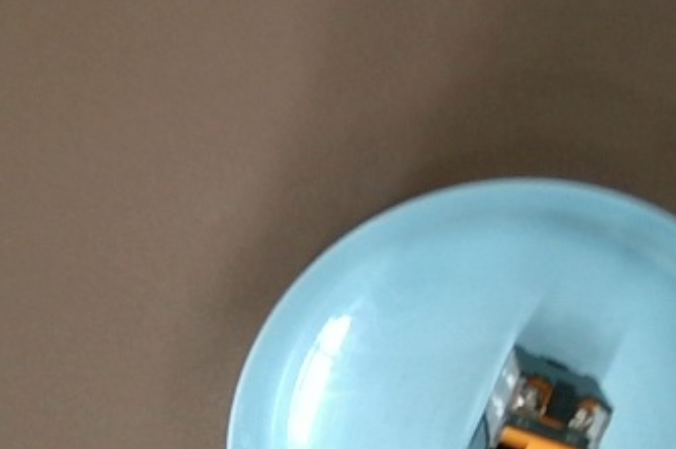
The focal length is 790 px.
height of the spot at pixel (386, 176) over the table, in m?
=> approx. 0.00 metres
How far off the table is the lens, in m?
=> approx. 0.25 metres
